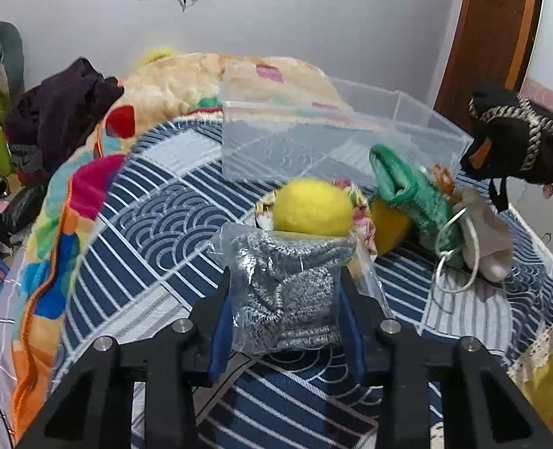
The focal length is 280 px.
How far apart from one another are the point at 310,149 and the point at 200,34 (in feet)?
4.76

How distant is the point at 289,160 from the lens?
230mm

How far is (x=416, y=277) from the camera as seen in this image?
18.1cm

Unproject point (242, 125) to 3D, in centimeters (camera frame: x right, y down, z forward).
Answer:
(-2.7, -7.6, 20.2)

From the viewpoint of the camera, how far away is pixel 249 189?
235 mm

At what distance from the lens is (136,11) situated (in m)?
0.97

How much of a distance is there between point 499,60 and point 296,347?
2.28 m

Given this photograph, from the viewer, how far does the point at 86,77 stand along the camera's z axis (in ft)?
1.69

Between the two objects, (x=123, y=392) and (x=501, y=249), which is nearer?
(x=123, y=392)

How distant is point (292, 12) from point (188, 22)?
0.61 m

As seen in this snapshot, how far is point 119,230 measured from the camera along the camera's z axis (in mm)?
179

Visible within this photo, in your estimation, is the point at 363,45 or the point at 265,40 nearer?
the point at 265,40

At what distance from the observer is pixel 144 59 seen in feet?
3.90

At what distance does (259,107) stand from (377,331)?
0.570 ft

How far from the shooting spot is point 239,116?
7.72 inches

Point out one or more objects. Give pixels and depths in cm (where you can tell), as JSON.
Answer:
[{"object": "clear plastic bin", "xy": [332, 136]}, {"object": "blue patterned bedspread", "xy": [145, 238], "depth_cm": 17.7}, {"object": "white drawstring pouch", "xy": [482, 233], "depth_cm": 15.9}, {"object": "yellow felt ball", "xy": [312, 207], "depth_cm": 15.2}]

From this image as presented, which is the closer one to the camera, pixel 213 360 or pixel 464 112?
pixel 213 360

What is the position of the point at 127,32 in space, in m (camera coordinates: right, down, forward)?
(-0.818, -1.001, 1.039)
